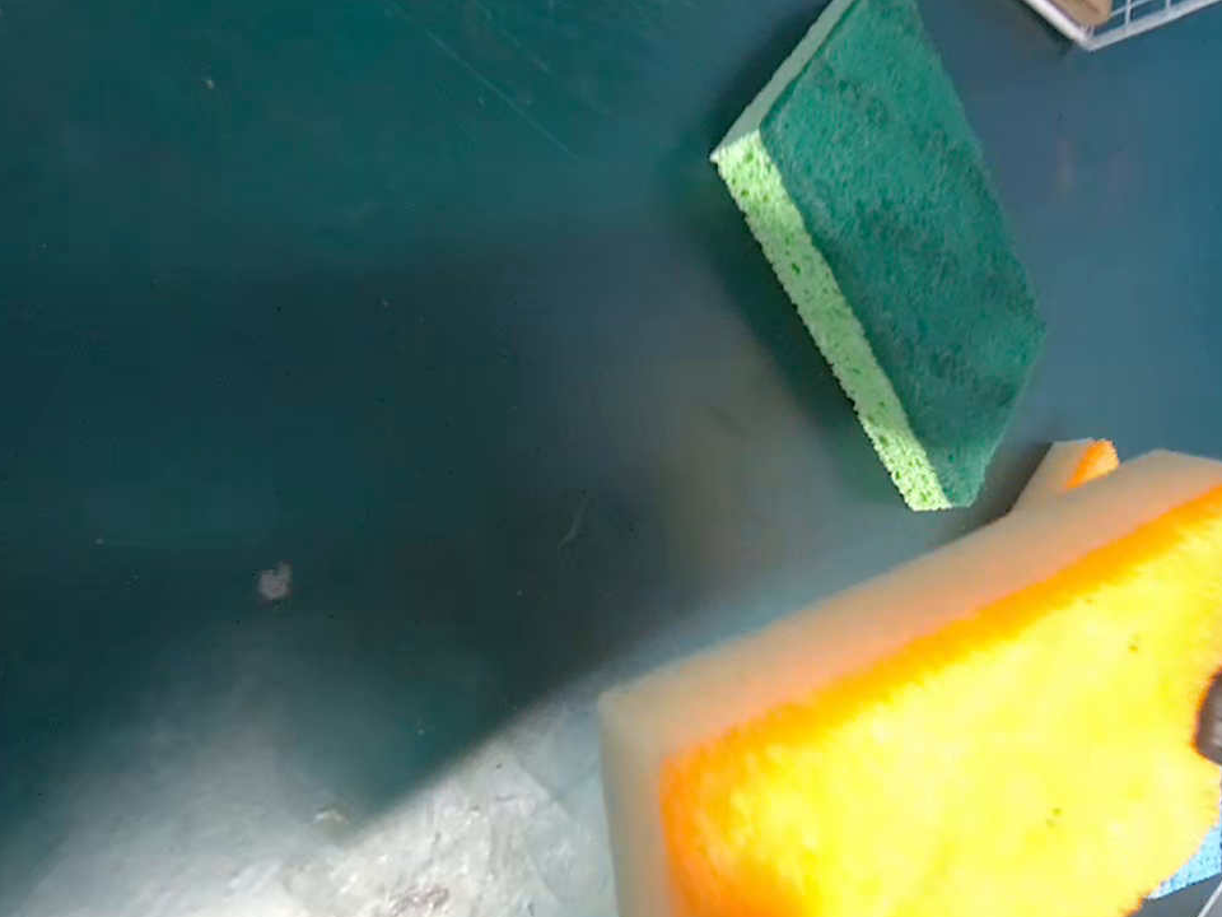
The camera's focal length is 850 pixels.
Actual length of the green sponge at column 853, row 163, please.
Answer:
Approximately 11.6 cm.
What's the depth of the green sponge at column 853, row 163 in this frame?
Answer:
20.0 cm or so.
